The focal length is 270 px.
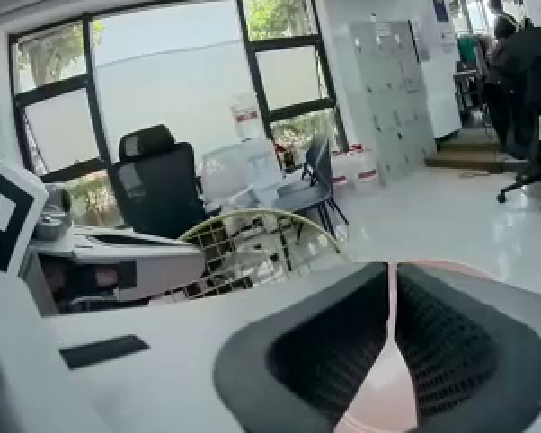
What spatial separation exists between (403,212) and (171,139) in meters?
1.706

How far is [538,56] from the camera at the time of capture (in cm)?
72.9

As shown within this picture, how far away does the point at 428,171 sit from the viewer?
2.549 metres

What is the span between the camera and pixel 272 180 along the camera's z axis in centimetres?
249.7

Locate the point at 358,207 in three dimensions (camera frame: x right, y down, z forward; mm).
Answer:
(789, -62, 2474)

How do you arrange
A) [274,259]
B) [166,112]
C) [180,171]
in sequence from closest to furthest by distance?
[180,171] → [274,259] → [166,112]

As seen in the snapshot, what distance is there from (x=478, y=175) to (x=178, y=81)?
10.247ft

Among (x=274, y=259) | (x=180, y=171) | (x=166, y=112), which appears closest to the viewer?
(x=180, y=171)

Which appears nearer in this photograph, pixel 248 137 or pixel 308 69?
pixel 248 137

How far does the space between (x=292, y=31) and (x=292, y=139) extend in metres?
1.293

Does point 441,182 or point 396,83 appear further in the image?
point 396,83

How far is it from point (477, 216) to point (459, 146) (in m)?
1.434

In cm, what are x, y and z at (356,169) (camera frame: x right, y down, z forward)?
(83.4, -44.6, 262.6)

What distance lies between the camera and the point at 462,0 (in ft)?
9.311

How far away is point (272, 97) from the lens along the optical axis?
2.977 m

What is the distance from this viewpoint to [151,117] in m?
2.801

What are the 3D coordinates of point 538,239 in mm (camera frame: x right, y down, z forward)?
(1320, 234, 991)

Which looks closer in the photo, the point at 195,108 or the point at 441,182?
the point at 441,182

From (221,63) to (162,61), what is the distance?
2.017 ft

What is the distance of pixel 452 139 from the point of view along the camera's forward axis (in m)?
2.654

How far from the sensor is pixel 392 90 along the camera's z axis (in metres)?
2.469

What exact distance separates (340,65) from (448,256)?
235.3 cm

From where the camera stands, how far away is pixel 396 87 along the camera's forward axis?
2.466 meters
